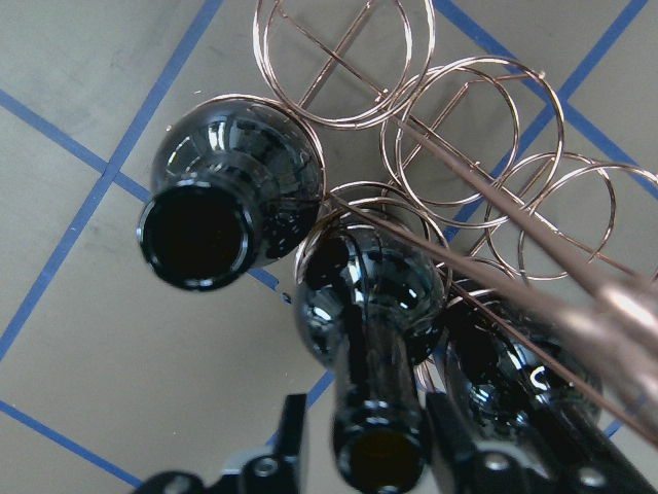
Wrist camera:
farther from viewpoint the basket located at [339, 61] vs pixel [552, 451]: basket located at [339, 61]
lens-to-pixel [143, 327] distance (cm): 39.6
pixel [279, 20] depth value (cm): 33.1
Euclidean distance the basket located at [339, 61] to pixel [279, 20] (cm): 5.0
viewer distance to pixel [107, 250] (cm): 37.7
